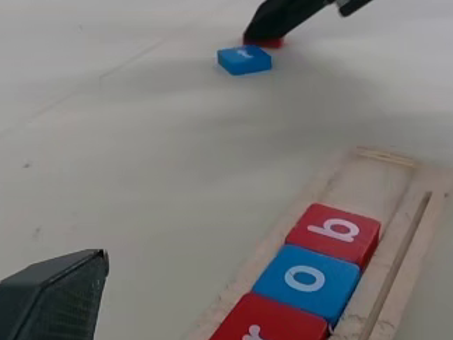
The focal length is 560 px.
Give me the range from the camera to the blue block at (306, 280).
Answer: approximately 20 cm
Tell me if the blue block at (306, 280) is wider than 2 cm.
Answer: yes
